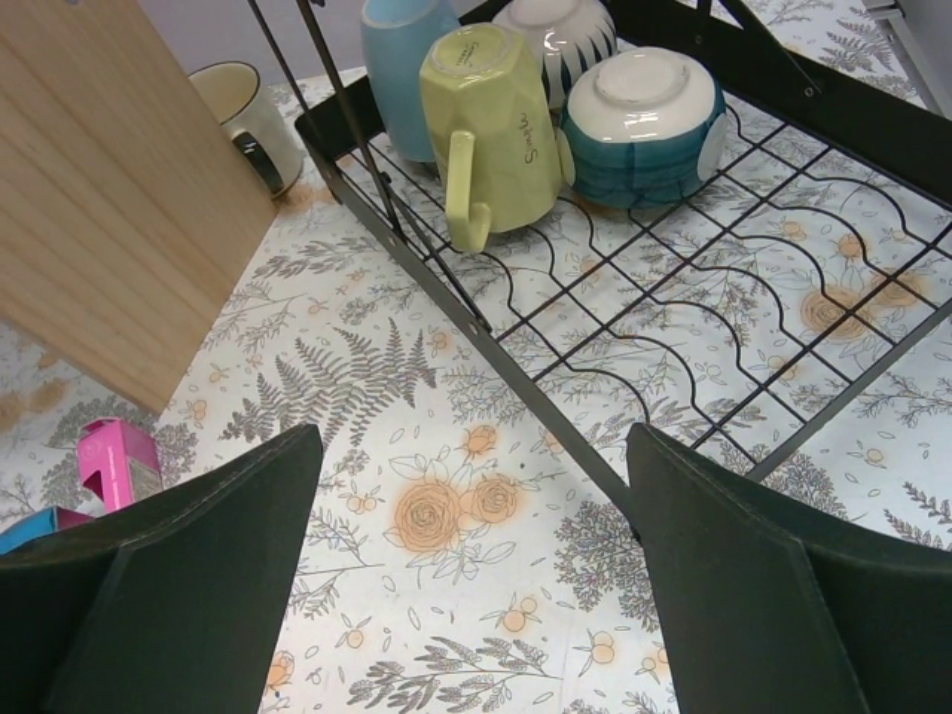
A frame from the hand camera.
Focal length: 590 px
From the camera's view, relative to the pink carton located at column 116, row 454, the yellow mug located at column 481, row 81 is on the right.
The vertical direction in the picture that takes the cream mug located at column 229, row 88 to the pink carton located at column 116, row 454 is down.
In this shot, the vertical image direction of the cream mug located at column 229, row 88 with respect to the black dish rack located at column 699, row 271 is up.
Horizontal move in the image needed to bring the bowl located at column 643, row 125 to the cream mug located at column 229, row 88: left.
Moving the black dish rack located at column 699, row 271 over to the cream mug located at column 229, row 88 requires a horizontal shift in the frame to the left.
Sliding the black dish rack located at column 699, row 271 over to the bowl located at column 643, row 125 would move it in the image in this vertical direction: up.
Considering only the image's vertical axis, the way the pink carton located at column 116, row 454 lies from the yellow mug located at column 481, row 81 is down.
